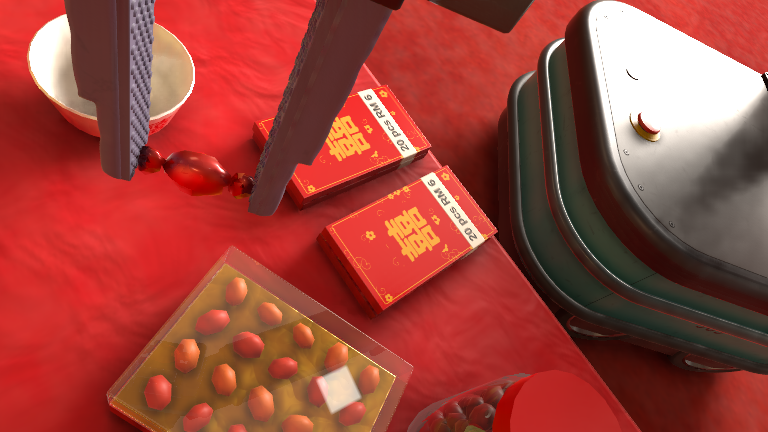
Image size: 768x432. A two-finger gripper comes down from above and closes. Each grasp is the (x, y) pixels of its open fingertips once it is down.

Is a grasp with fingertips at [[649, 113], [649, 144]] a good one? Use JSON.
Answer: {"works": true}

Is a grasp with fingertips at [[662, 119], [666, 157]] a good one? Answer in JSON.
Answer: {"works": false, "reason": "misses"}

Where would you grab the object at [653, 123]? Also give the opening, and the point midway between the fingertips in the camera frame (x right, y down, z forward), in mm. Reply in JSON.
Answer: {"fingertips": [[630, 109], [660, 142]], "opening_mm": 55, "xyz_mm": [328, -113, 641]}

